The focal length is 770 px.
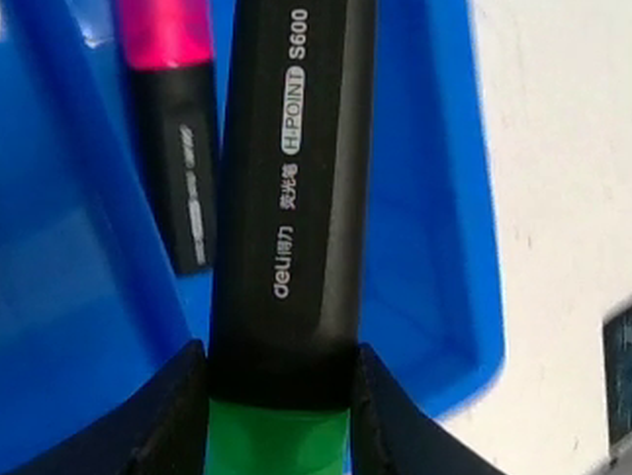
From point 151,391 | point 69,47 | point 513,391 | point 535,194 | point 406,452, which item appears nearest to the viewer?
point 406,452

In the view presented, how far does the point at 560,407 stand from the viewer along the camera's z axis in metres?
0.434

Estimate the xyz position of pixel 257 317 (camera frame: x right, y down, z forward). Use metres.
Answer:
(-0.010, 0.014, 0.131)

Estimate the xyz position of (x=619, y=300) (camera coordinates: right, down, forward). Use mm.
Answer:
(169, 35, 425)

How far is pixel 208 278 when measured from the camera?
0.280m

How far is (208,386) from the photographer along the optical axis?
13.2cm

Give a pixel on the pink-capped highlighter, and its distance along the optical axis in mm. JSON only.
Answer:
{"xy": [171, 106], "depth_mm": 237}

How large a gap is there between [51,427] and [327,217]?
18.4 cm

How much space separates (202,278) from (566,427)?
0.269 metres

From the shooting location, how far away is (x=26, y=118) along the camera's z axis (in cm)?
23.1

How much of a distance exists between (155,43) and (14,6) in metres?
0.040

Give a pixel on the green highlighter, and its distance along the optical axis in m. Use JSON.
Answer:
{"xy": [292, 184], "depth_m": 0.129}

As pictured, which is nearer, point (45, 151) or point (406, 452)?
point (406, 452)

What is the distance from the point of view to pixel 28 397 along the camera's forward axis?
0.859ft

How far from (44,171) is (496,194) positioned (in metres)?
0.198

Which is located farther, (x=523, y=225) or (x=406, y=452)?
(x=523, y=225)

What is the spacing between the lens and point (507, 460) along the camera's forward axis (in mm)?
426

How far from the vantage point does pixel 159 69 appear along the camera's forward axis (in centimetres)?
23.1

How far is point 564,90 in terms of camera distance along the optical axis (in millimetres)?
347
